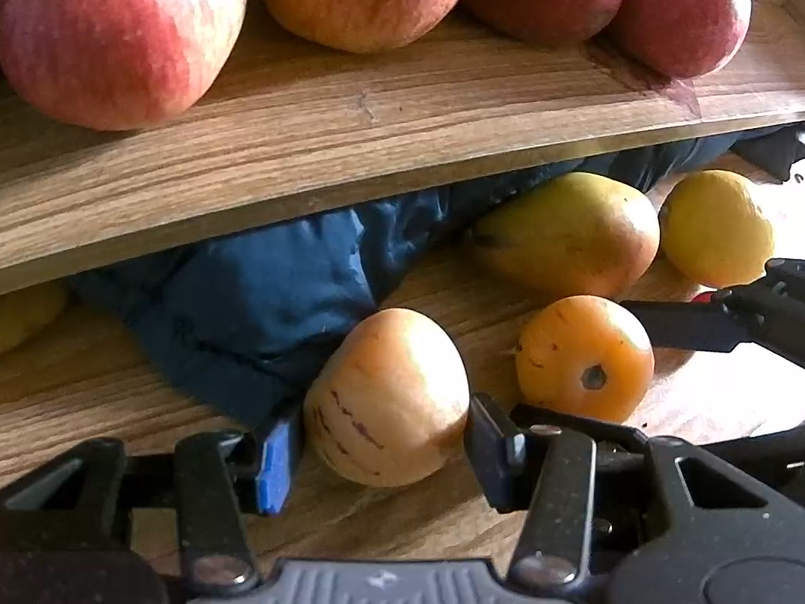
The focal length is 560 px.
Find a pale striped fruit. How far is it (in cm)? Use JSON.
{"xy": [386, 394], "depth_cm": 12.5}
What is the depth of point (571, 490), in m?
0.077
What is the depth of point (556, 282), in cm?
18.4
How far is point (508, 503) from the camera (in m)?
0.099
